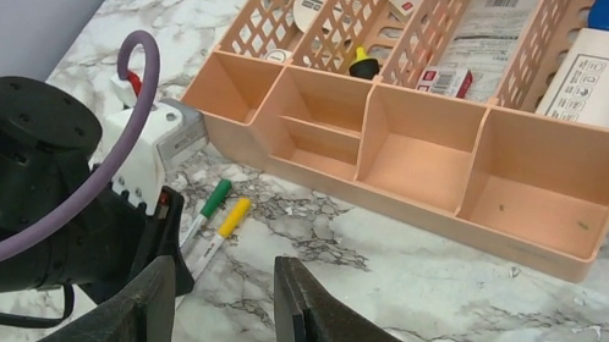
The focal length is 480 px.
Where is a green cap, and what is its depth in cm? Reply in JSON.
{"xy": [224, 186], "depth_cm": 46.5}
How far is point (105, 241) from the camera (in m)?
0.309
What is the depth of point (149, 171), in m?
0.301
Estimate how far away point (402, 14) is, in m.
0.455
